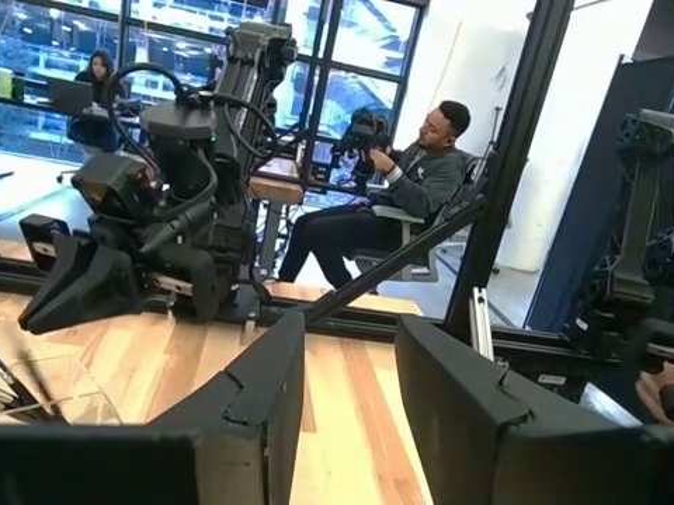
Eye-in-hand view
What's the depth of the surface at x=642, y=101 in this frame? 250.5 cm.
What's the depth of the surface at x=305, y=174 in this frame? 238.8 cm.
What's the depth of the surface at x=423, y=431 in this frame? 8.8 cm.
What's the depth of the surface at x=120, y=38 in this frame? 380.5 cm.
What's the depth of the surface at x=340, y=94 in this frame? 395.7 cm.
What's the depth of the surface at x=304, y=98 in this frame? 380.1 cm.
